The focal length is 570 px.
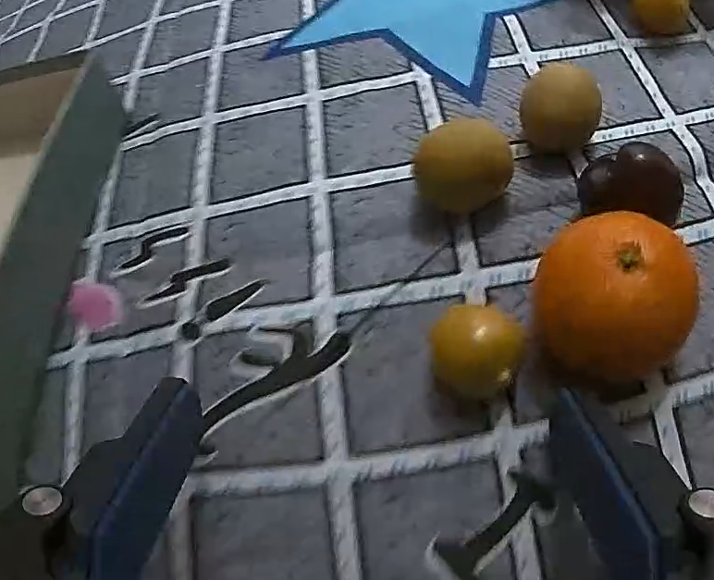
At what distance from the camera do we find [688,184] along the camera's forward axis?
5.81 inches

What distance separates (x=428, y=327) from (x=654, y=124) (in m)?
0.101

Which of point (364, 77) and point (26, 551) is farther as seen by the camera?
point (364, 77)

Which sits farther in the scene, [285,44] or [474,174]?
[285,44]

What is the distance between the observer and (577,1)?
0.642ft

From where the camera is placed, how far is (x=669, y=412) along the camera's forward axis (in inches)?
4.73

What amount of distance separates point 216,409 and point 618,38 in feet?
0.610

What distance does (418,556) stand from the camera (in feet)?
0.383

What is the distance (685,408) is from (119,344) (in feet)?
0.499

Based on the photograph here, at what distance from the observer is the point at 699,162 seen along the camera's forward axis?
0.493 feet

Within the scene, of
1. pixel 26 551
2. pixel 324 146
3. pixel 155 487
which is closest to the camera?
pixel 26 551

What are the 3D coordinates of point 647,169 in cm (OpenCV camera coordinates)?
(7.2, -2.8, 12.6)

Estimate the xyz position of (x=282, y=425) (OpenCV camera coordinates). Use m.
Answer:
(-0.018, 0.033, 0.136)

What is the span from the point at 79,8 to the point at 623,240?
30.3cm

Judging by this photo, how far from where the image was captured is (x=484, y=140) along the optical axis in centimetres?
14.2

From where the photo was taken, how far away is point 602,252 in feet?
0.366

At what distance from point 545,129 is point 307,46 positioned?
10.4 centimetres

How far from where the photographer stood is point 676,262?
10.8 cm

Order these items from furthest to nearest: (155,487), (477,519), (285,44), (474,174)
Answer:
(285,44) > (474,174) > (477,519) > (155,487)

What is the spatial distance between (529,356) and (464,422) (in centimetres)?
2.3

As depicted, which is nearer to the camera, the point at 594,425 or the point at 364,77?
the point at 594,425

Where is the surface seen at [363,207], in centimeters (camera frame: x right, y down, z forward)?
(0.2, -2.4, 16.4)

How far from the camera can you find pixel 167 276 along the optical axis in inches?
6.44
